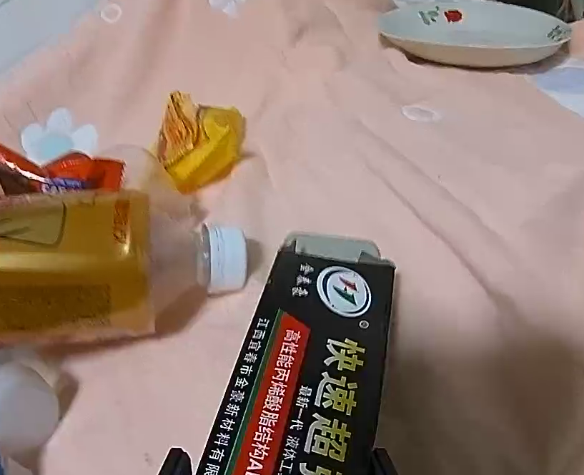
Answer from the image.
1. Find the real distance, not the image one, between the spot at column 537, row 81 and the black box near column 302, row 404.
A. 179 millimetres B. 313 millimetres
B. 313 millimetres
2. Find the real distance, not the image one, between the spot at column 443, row 205 and the spot at column 56, row 466.
A. 627 millimetres B. 212 millimetres C. 437 millimetres D. 305 millimetres
B. 212 millimetres
3. Find the real distance, not the image one, between the spot at column 416, row 108 and the spot at column 163, row 282.
A. 77 millimetres B. 204 millimetres C. 126 millimetres
B. 204 millimetres
4. Find the real distance, not the image one, between the spot at column 281, row 394 and the spot at column 386, row 458.
A. 145 millimetres B. 70 millimetres C. 34 millimetres
C. 34 millimetres
